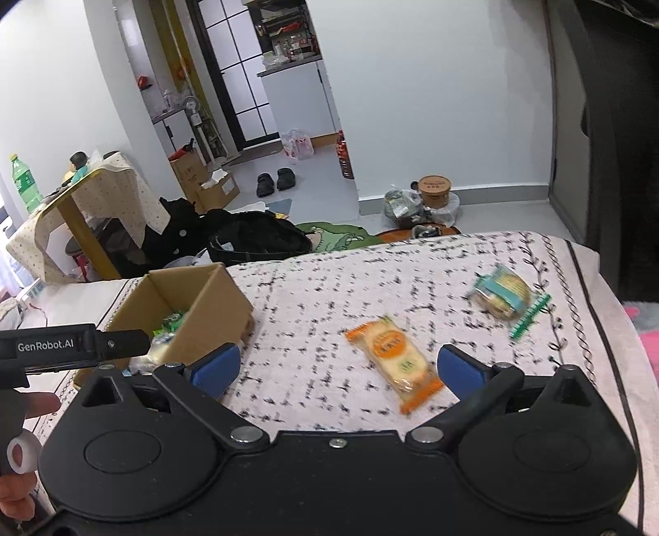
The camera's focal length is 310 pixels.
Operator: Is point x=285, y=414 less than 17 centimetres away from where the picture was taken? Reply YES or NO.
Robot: NO
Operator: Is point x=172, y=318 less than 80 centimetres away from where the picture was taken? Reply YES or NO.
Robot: YES
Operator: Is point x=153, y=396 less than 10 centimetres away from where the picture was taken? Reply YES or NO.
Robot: YES
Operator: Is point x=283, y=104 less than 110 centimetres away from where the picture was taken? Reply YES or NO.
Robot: NO
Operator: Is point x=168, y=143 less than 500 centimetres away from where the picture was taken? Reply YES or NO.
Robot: YES
